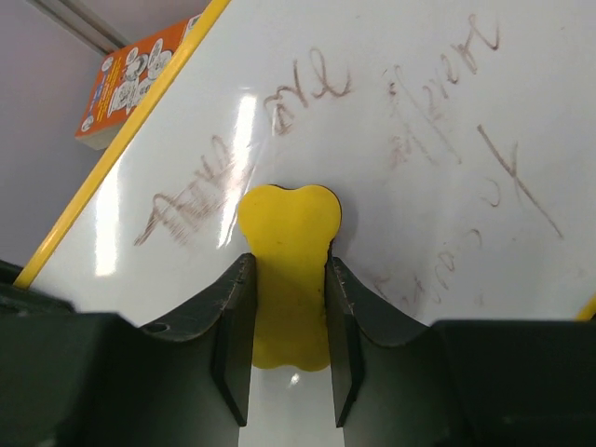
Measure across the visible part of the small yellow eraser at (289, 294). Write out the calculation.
Actual size ≈ 6.5 cm
Edges: (289, 190), (289, 364)
Size in the image = 364 − 190 = 174 px
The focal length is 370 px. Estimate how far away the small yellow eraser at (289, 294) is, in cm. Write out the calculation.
Depth = focal length × actual size ÷ size in the image = 370 × 6.5 ÷ 174 = 13.8 cm
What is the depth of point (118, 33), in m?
0.494
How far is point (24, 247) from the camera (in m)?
0.425
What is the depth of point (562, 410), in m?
0.030
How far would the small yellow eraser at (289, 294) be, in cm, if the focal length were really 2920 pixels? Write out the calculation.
Depth = focal length × actual size ÷ size in the image = 2920 × 6.5 ÷ 174 = 109.1 cm
